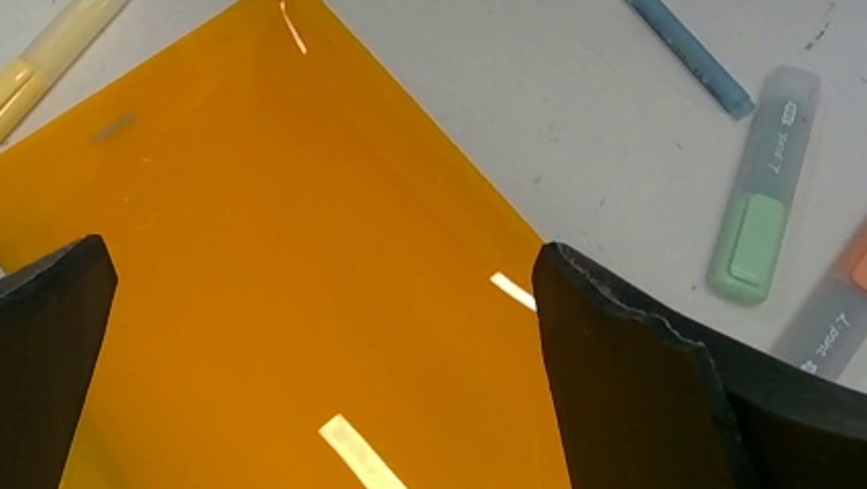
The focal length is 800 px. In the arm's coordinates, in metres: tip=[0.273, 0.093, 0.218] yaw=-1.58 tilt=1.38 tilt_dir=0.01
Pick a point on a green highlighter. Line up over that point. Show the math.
Green highlighter: at (762, 184)
Where the gripper would land: (372, 442)
Offset right in the image ~ 0.172 m
Offset up in the image ~ 0.106 m
Image right, in the arm's axes = (cos(yaw), sin(yaw)) = (cos(-1.58), sin(-1.58)) = (-0.009, -1.000)
Image up, in the arm's axes = (-sin(yaw), cos(yaw)) = (1.000, -0.009)
Move = offset right * image right + offset up * image up = 0.172 * (-0.009, -1.000) + 0.106 * (1.000, -0.009) = (0.104, -0.173) m
New position = tip + move = (0.273, 0.093) + (0.104, -0.173) = (0.377, -0.080) m
Distance to move = sqrt(0.104**2 + (-0.173)**2) = 0.202 m
Lined up before moving (within 0.02 m)? 0.202 >= 0.02, so no
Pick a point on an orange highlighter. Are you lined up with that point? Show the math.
Orange highlighter: at (857, 286)
Where the gripper would land: (372, 442)
Offset right in the image ~ 0.200 m
Offset up in the image ~ 0.059 m
Image right, in the arm's axes = (cos(yaw), sin(yaw)) = (cos(-1.58), sin(-1.58)) = (-0.009, -1.000)
Image up, in the arm's axes = (-sin(yaw), cos(yaw)) = (1.000, -0.009)
Move = offset right * image right + offset up * image up = 0.200 * (-0.009, -1.000) + 0.059 * (1.000, -0.009) = (0.057, -0.201) m
New position = tip + move = (0.273, 0.093) + (0.057, -0.201) = (0.330, -0.108) m
Distance to move = sqrt(0.057**2 + (-0.201)**2) = 0.209 m
Lined up (within 0.02 m)? 0.209 >= 0.02, so no
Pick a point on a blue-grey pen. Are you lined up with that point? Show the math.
Blue-grey pen: at (674, 29)
Where the gripper would land: (372, 442)
Offset right in the image ~ 0.149 m
Offset up in the image ~ 0.193 m
Image right, in the arm's axes = (cos(yaw), sin(yaw)) = (cos(-1.58), sin(-1.58)) = (-0.009, -1.000)
Image up, in the arm's axes = (-sin(yaw), cos(yaw)) = (1.000, -0.009)
Move = offset right * image right + offset up * image up = 0.149 * (-0.009, -1.000) + 0.193 * (1.000, -0.009) = (0.192, -0.151) m
New position = tip + move = (0.273, 0.093) + (0.192, -0.151) = (0.465, -0.058) m
Distance to move = sqrt(0.192**2 + (-0.151)**2) = 0.244 m
Lined up (within 0.02 m)? 0.244 >= 0.02, so no
